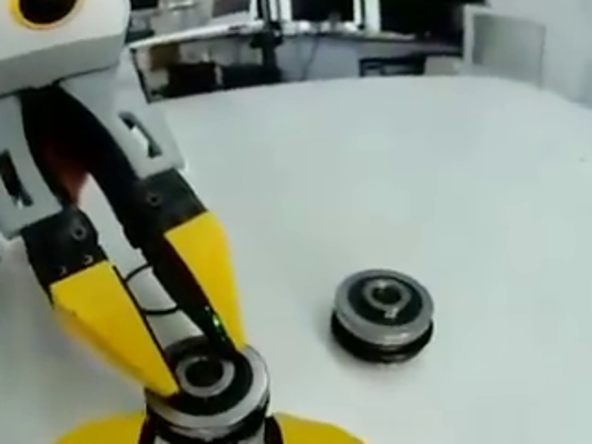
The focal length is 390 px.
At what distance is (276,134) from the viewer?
0.407 m

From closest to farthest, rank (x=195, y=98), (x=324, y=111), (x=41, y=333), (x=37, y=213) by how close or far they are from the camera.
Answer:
(x=37, y=213)
(x=41, y=333)
(x=324, y=111)
(x=195, y=98)

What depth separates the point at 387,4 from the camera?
338.0 cm

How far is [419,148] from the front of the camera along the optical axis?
1.239 ft

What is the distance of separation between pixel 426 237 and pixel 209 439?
0.175 meters

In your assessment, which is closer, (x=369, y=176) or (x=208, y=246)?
(x=208, y=246)

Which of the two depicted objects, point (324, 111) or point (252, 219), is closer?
point (252, 219)

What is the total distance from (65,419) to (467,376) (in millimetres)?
157

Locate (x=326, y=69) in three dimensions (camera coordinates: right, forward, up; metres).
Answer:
(0.216, 2.263, 0.922)

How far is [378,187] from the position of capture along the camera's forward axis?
0.293m

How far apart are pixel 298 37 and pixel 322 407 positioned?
2.569 m

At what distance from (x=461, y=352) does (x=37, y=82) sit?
205 mm

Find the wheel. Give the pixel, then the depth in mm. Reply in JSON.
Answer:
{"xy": [206, 391], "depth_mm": 110}

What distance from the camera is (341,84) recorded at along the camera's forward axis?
2.283ft

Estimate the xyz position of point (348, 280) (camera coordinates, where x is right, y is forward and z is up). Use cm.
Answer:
(2.3, 16.5, -2.5)

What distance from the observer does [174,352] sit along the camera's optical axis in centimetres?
12.3

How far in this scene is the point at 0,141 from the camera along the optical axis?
10.6cm

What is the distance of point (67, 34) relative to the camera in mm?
110
